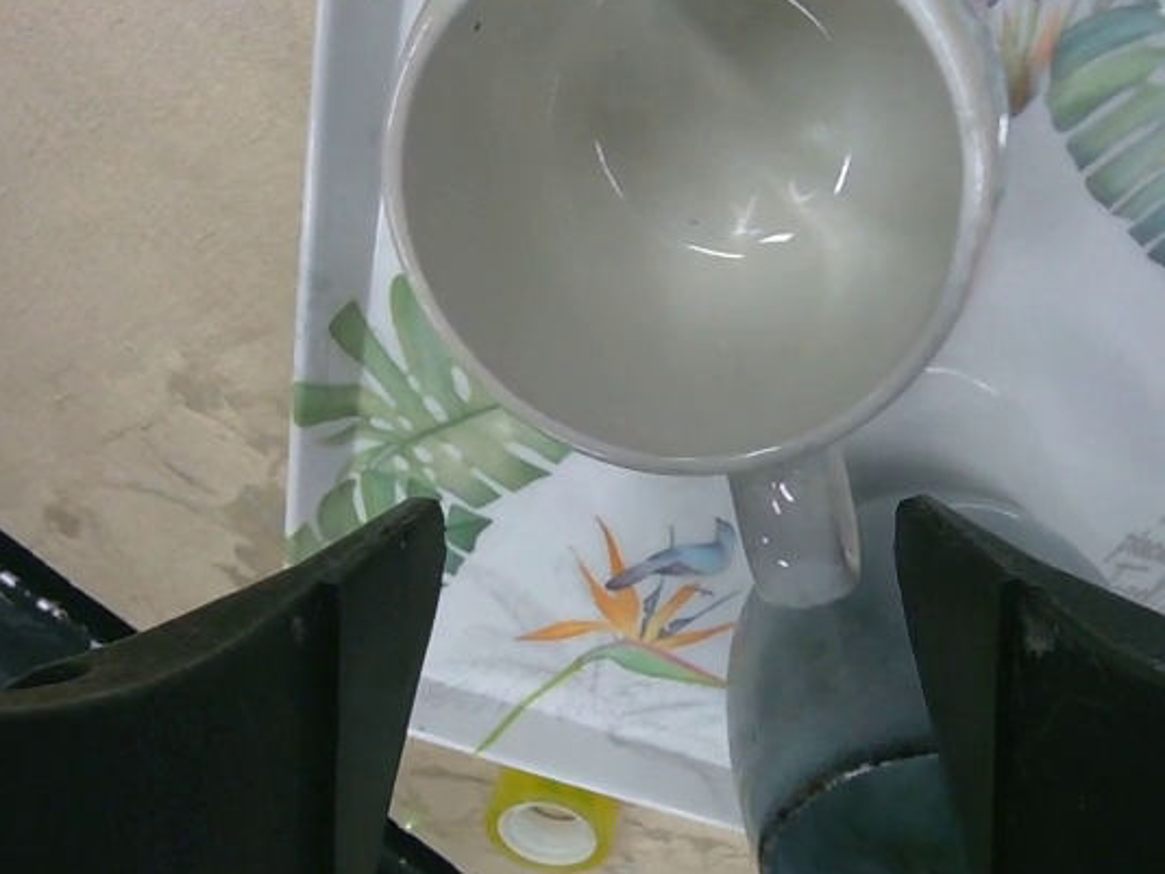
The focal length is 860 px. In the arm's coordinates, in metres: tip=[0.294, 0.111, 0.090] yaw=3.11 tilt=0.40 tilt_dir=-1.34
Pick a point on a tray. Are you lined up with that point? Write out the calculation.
Tray: pixel (1142, 382)
Going straight down, the gripper lands at: (702, 341)
Gap right in the picture: about 0.106 m
Gap up in the picture: about -0.005 m
Picture right, in the arm's axes = (cos(yaw), sin(yaw)) = (cos(3.11), sin(3.11)) = (-1.000, 0.032)
Picture up, in the arm's axes = (-sin(yaw), cos(yaw)) = (-0.032, -1.000)
Move = gap right * picture right + gap up * picture up = 0.106 * (-1.000, 0.032) + (-0.005) * (-0.032, -1.000) = (-0.106, 0.008) m
Goal = tip + move = (0.294, 0.111) + (-0.106, 0.008) = (0.188, 0.119) m
Length of the move = sqrt((-0.106)^2 + 0.008^2) = 0.106 m
Lined up (within 0.02 m)? 0.106 >= 0.02, so no
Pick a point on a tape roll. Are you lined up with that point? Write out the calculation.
Tape roll: pixel (552, 824)
Going straight down, the gripper lands at: (702, 341)
Gap right in the picture: about -0.055 m
Gap up in the picture: about -0.203 m
Picture right, in the arm's axes = (cos(yaw), sin(yaw)) = (cos(3.11), sin(3.11)) = (-1.000, 0.032)
Picture up, in the arm's axes = (-sin(yaw), cos(yaw)) = (-0.032, -1.000)
Move = gap right * picture right + gap up * picture up = -0.055 * (-1.000, 0.032) + (-0.203) * (-0.032, -1.000) = (0.061, 0.201) m
Goal = tip + move = (0.294, 0.111) + (0.061, 0.201) = (0.355, 0.312) m
Length of the move = sqrt(0.061^2 + 0.201^2) = 0.210 m
Lined up (within 0.02 m)? 0.210 >= 0.02, so no
